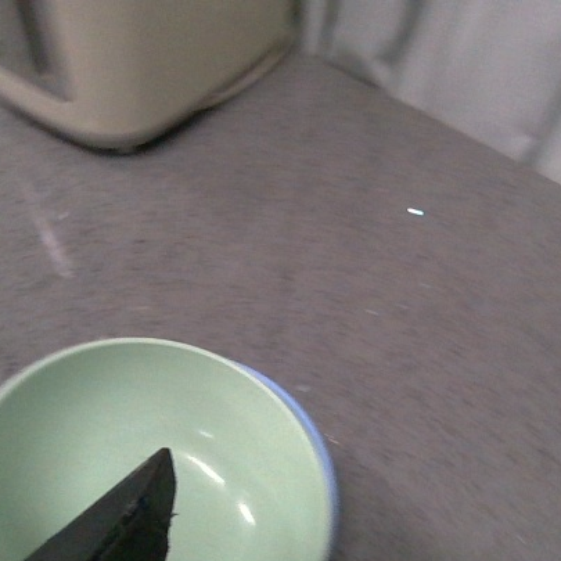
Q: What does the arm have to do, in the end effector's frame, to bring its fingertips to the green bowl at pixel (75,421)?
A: left: 118 mm, down: 84 mm, forward: 117 mm
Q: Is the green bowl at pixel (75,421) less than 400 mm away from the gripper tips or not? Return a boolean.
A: true
